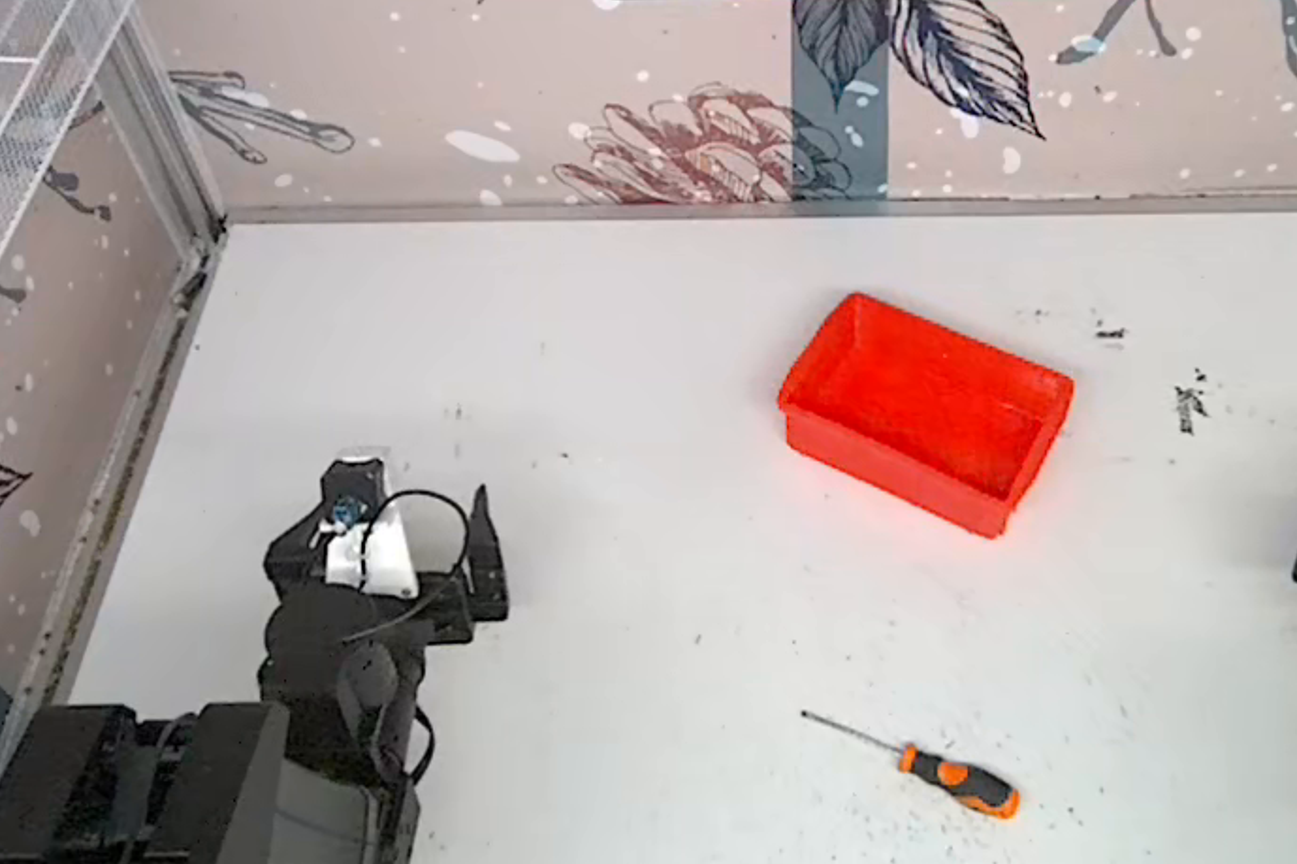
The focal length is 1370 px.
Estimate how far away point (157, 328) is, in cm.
121.2
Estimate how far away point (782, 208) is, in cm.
127.0
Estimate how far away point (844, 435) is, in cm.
101.6
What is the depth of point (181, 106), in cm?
118.5
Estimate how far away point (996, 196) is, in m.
1.269
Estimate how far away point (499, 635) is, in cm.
97.0
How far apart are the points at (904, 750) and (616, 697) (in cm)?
19.9
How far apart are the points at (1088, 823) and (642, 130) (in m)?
0.682
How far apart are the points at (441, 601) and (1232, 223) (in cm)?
80.1
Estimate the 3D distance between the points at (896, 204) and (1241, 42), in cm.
33.1
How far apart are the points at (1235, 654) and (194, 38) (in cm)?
94.4
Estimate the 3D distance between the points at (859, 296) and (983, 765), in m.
0.379
